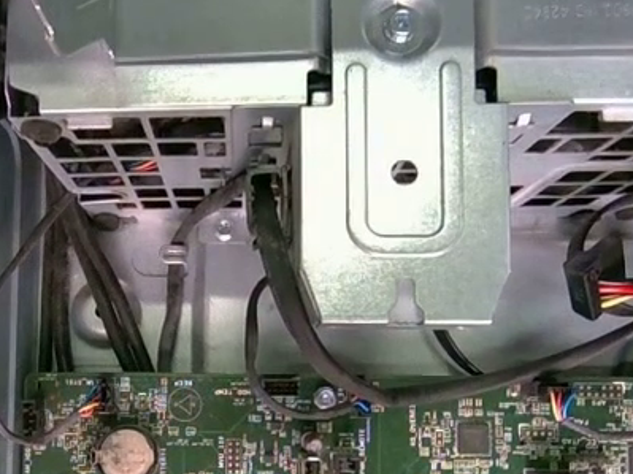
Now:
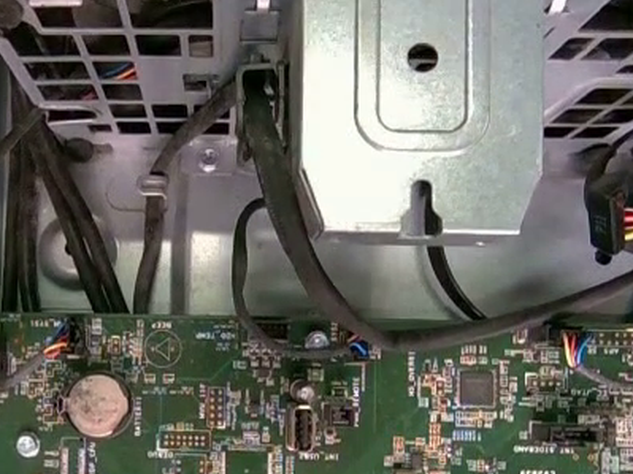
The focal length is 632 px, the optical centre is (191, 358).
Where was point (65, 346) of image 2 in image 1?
[98, 405]
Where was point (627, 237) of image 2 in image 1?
[603, 305]
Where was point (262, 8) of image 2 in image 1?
[267, 126]
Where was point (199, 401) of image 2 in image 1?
[218, 452]
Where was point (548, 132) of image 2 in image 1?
[534, 202]
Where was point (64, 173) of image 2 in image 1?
[93, 244]
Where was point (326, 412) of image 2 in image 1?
[334, 462]
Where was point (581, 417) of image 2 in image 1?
[571, 464]
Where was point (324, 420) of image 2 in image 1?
[332, 469]
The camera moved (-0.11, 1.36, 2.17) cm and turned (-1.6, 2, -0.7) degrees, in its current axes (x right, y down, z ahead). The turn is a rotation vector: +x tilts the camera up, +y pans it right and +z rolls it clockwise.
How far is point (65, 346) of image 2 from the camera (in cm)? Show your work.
Match in image 1: (98, 405)
Lens distortion: small
With the camera's turn undone = (98, 405) rotated by (1.6, -2, 0.7) degrees = (75, 386)
Shift in y = 386 - 346 = 40 px
Pixels from centre = 386 - 358 = 28 px
Depth = (focal length * move down - pixels from centre * move ahead) / shift = (632 * 1.36 - 28 * 2.17) / 40 = (859.52 - 60.76) / 40 = 798.76 / 40 = 20.0 cm
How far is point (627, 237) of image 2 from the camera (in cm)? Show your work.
Match in image 1: (603, 305)
Lens distortion: too large to triangulate
Depth ≈ 17.2 cm
